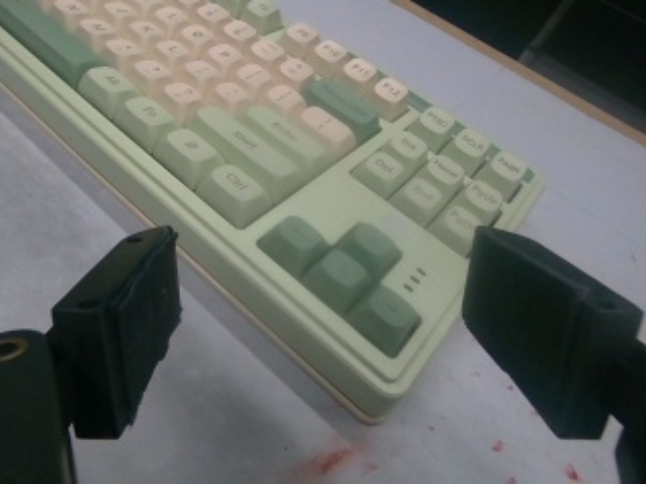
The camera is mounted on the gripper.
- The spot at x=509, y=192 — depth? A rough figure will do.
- 20 cm
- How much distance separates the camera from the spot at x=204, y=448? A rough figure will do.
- 12 cm
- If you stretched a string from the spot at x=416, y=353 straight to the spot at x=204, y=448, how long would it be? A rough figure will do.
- 7 cm
